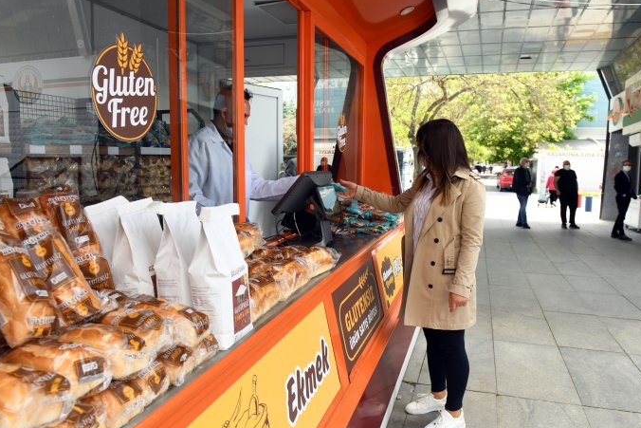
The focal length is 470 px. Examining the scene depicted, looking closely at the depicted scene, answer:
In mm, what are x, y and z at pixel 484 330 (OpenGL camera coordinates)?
(1590, -1133, -4570)

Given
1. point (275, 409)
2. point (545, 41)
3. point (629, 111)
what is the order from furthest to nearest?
point (629, 111), point (545, 41), point (275, 409)

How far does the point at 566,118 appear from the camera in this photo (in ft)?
79.6

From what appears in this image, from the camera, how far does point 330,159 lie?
15.6 ft

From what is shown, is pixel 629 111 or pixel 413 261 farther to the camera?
pixel 629 111

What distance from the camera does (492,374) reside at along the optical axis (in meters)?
3.63

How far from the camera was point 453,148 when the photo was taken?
248 cm

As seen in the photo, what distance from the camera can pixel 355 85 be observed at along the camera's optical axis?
5.37 metres

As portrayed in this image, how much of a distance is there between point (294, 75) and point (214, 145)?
5.74ft

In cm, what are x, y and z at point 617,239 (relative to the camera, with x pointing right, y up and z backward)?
(651, -56, -1025)

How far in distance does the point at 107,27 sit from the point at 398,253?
293cm

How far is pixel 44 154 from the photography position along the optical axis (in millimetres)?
2771

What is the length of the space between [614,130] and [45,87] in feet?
48.7

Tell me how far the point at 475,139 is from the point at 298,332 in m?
28.5

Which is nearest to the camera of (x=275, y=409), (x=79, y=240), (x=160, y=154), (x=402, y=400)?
(x=79, y=240)

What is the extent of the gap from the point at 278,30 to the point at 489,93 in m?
20.0

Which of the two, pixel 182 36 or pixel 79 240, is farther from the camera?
pixel 182 36

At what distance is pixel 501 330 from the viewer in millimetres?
4572

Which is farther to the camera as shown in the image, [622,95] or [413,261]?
[622,95]

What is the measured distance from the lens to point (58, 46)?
3833 millimetres

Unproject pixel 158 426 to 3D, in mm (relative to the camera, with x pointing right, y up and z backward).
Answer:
(-340, -446, -998)

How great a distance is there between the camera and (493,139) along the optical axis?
86.3 feet

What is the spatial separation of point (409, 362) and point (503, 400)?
82 cm
